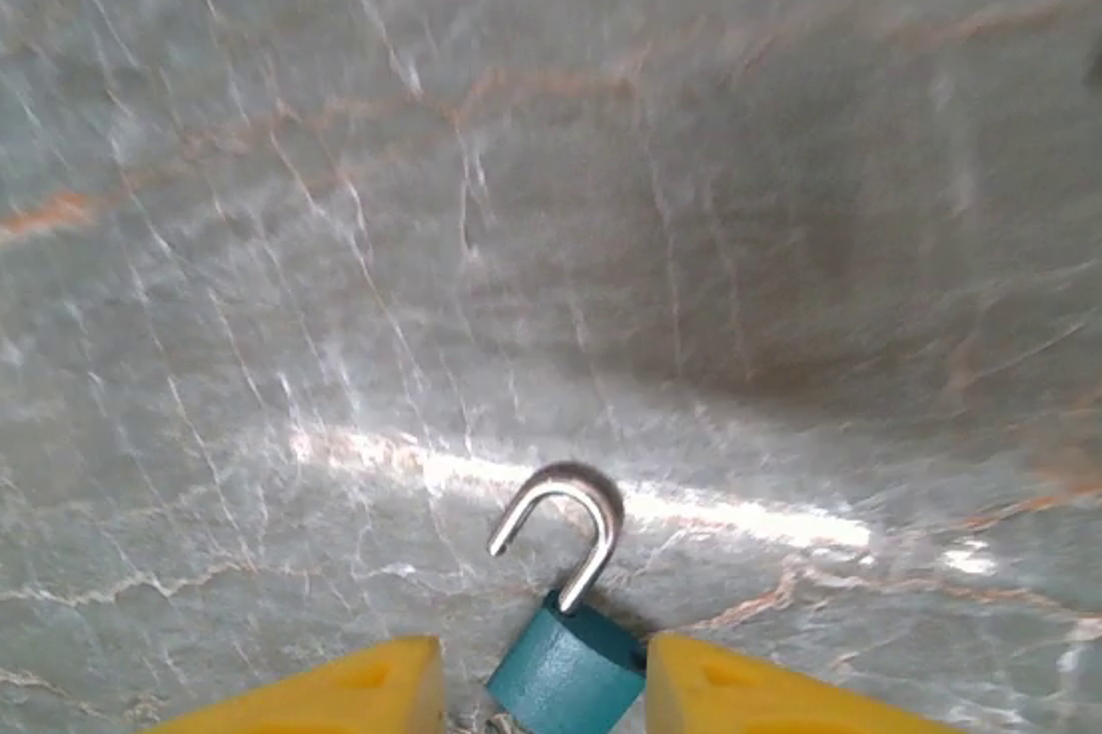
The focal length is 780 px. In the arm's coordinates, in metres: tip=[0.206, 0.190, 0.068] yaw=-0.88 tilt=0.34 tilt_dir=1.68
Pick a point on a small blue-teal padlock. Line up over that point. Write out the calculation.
Small blue-teal padlock: at (571, 673)
Spot straight below the gripper: (628, 495)
Gap right in the picture ≈ -0.008 m
Gap up in the picture ≈ -0.032 m
Picture right, in the arm's axes = (cos(yaw), sin(yaw)) = (cos(-0.88), sin(-0.88)) = (0.637, -0.771)
Picture up, in the arm's axes = (-sin(yaw), cos(yaw)) = (0.771, 0.637)
Move = gap right × picture right + gap up × picture up = -0.008 × (0.637, -0.771) + (-0.032) × (0.771, 0.637) = (-0.030, -0.014) m
New position = tip + move = (0.206, 0.190) + (-0.030, -0.014) = (0.176, 0.176) m
Distance to move = √((-0.030)² + (-0.014)²) = 0.033 m
Lined up before moving (within 0.02 m)? 0.033 ≥ 0.02, so no
